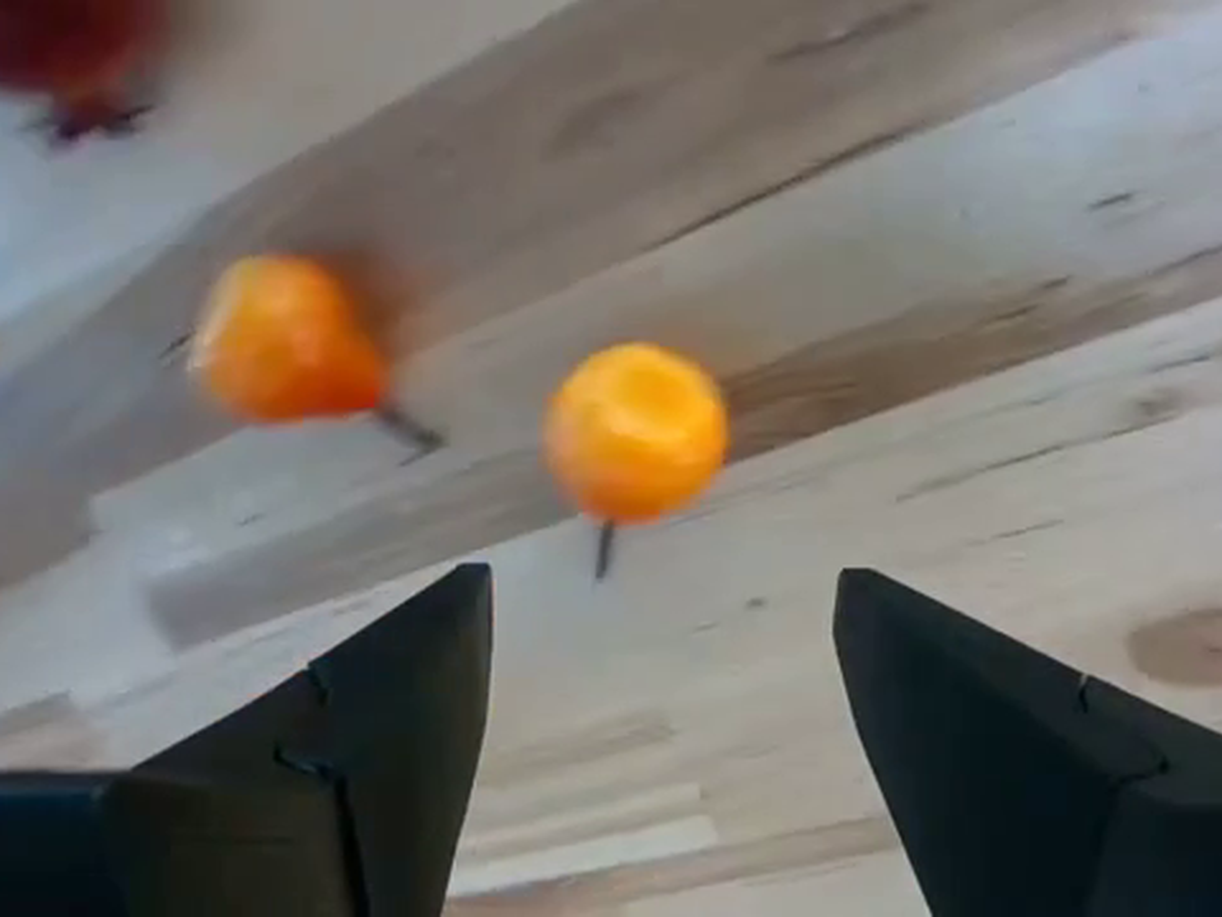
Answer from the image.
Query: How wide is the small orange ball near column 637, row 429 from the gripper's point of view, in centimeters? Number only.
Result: 3.1
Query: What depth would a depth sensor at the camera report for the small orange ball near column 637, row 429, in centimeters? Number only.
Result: 13.6
